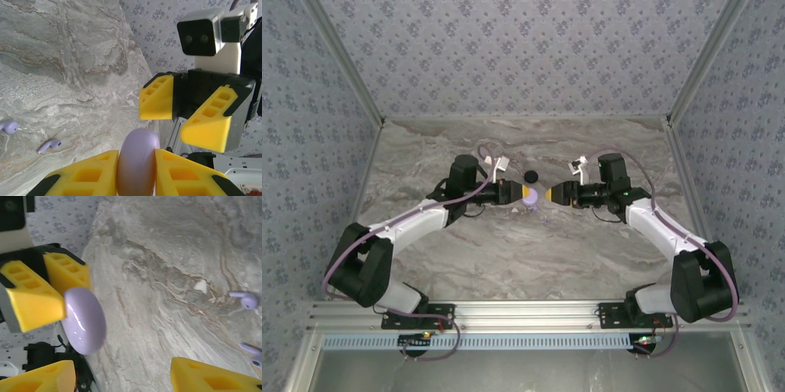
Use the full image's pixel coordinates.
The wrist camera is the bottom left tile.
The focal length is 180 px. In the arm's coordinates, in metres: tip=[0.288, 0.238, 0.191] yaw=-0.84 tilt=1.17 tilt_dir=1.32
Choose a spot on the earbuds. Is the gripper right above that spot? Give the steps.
Earbuds: at (245, 299)
Where the gripper would land: (258, 370)
Gap right in the image ≈ 0.013 m (measured in the arm's xy plane; from this camera angle, the point appears left of the landing spot)
Gap up in the image ≈ 0.073 m
Image right, in the arm's axes = (cos(yaw), sin(yaw)) = (cos(-0.84), sin(-0.84)) = (0.667, -0.745)
Image up, in the arm's axes = (-sin(yaw), cos(yaw)) = (0.745, 0.667)
Move = gap right × image right + gap up × image up = 0.013 × (0.667, -0.745) + 0.073 × (0.745, 0.667) = (0.063, 0.039) m
Goal = tip + move = (0.288, 0.238) + (0.063, 0.039) = (0.351, 0.277) m
Length of the move = √(0.063² + 0.039²) = 0.074 m
Lined up (within 0.02 m)? 0.074 ≥ 0.02, so no
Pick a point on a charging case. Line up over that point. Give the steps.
Charging case: at (84, 320)
Where the gripper would land: (258, 370)
Gap right in the image ≈ -0.024 m
Gap up in the image ≈ 0.028 m
Image right, in the arm's axes = (cos(yaw), sin(yaw)) = (cos(-0.84), sin(-0.84)) = (0.667, -0.745)
Image up, in the arm's axes = (-sin(yaw), cos(yaw)) = (0.745, 0.667)
Move = gap right × image right + gap up × image up = -0.024 × (0.667, -0.745) + 0.028 × (0.745, 0.667) = (0.005, 0.037) m
Goal = tip + move = (0.288, 0.238) + (0.005, 0.037) = (0.293, 0.275) m
Length of the move = √(0.005² + 0.037²) = 0.037 m
Lined up before moving (within 0.02 m)? 0.037 ≥ 0.02, so no
